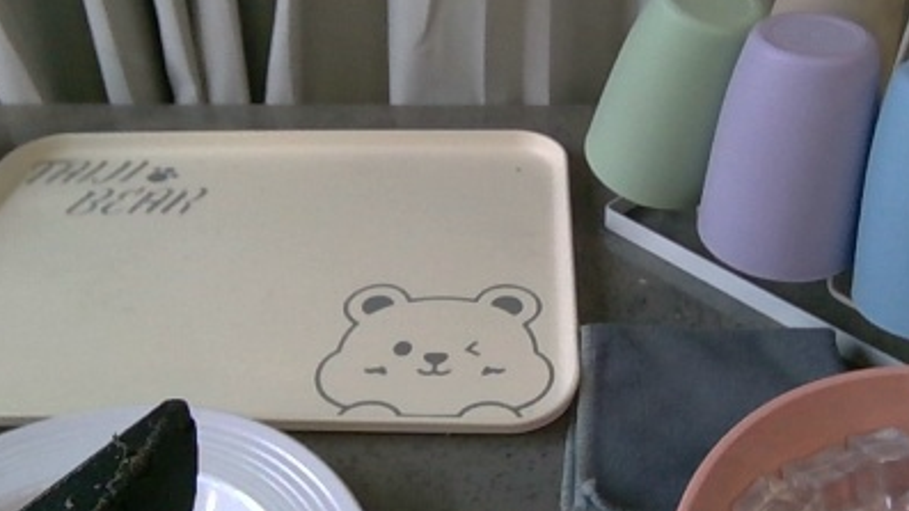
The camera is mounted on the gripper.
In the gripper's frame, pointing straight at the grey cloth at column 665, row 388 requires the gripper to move down.
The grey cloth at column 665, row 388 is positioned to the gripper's right.
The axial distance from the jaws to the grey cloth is 24 cm.
